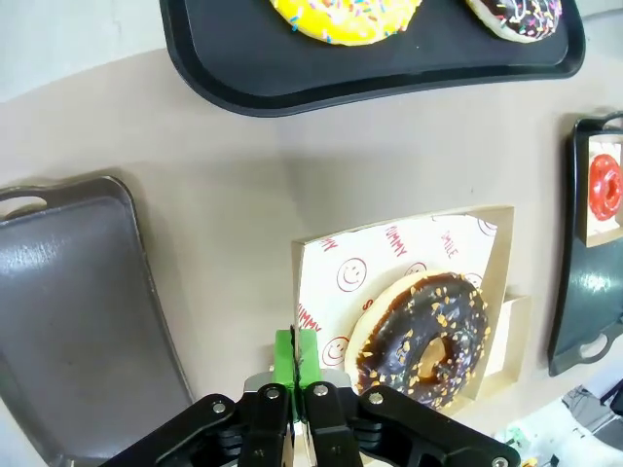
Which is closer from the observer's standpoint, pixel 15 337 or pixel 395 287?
pixel 395 287

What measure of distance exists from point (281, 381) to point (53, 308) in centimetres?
31.9

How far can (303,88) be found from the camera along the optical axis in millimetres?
280

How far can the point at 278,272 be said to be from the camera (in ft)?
1.111

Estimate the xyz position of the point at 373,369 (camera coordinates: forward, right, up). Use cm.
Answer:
(16.8, 3.4, -6.5)

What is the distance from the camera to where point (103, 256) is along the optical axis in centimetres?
30.0

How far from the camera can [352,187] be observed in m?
0.329

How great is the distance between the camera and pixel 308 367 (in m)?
0.127

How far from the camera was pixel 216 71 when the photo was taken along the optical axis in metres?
0.262

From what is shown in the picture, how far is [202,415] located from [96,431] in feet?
1.307

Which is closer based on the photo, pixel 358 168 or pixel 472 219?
pixel 472 219

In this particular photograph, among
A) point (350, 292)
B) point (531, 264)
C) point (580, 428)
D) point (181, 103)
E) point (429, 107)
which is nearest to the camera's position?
point (350, 292)

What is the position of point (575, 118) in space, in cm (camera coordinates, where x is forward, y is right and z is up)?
(35.0, 35.9, 16.2)

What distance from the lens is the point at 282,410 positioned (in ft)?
0.328

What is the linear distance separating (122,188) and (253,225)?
123 mm

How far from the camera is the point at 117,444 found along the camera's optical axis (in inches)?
14.16

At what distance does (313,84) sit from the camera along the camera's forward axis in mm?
279

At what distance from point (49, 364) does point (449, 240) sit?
1.400 ft

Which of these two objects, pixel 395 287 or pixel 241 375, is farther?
pixel 241 375

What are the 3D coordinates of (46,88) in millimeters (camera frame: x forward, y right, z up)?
(252, -249, 147)

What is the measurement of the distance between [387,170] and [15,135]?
379 millimetres

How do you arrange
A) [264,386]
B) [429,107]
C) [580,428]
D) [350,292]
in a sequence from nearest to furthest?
1. [264,386]
2. [350,292]
3. [429,107]
4. [580,428]

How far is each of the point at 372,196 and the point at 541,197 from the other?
0.233m
